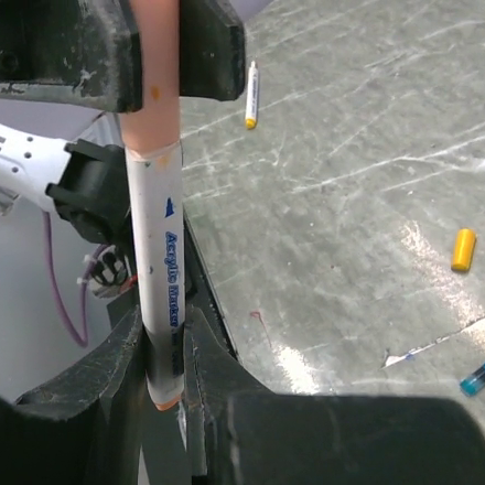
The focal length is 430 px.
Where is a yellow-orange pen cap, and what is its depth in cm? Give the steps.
Location: (465, 241)
Edge pixels: (459, 272), (468, 228)
Size in pixels = sqrt((468 - 459)^2 + (272 - 228)^2) = 45 px
True size ≈ 3.5 cm
Distance = focal length * true size / size in pixels = 430 * 3.5 / 45 = 33.4 cm
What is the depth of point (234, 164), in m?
0.51
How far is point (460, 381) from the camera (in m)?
0.31
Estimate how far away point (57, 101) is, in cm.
9.9
